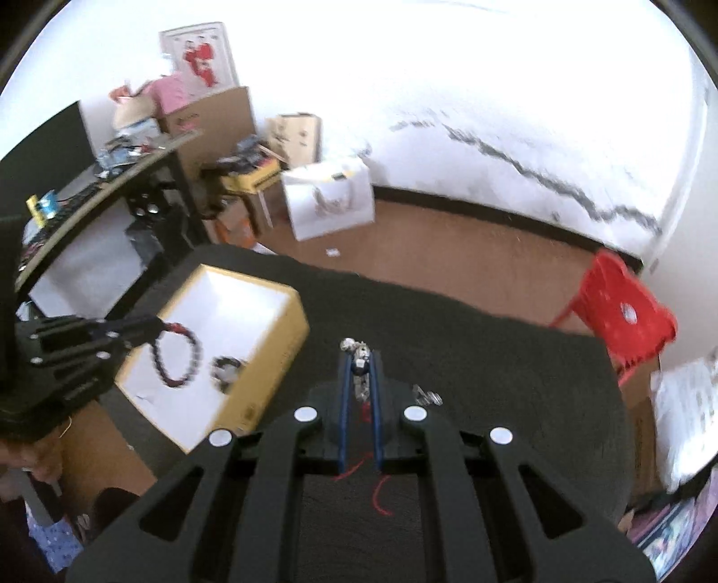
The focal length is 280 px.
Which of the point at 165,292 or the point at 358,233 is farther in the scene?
the point at 358,233

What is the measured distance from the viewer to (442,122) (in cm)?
120.6

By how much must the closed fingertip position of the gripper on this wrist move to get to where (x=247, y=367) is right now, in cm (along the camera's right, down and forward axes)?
(-15.8, 6.6, 22.1)

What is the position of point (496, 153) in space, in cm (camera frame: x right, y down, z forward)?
(72.0, -75.0, 119.7)

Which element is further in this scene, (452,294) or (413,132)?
(413,132)

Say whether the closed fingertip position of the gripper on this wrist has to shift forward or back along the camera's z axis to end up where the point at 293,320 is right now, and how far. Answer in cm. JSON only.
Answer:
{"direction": "forward", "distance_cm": 32.5}

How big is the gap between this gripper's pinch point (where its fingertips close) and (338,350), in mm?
363

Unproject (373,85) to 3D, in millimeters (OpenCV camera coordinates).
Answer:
(66, -1132, 1178)

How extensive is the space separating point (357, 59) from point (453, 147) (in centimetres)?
72.9

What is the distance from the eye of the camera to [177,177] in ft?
2.84

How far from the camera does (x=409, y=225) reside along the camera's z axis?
4.935ft

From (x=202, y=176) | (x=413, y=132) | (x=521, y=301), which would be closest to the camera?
(x=521, y=301)

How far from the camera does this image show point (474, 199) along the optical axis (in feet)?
4.75

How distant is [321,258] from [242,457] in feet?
4.34

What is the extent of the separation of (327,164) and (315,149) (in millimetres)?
256

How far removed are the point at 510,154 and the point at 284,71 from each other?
4.662 ft

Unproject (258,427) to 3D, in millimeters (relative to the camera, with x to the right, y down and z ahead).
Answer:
(-167, 218, 388)

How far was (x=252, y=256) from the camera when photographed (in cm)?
69.4

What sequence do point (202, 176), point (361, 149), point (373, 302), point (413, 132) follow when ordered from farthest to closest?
point (361, 149) > point (413, 132) > point (202, 176) > point (373, 302)

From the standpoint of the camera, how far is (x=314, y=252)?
1393 millimetres

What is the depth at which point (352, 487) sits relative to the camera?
323 millimetres

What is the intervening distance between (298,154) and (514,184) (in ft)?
4.17

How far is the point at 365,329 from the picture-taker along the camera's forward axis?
1.676ft

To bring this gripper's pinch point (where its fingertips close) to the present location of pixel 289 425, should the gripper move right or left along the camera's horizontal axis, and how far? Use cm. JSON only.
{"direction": "left", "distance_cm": 2.2}

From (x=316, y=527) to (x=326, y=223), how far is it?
1.37m

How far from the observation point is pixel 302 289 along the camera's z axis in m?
0.59
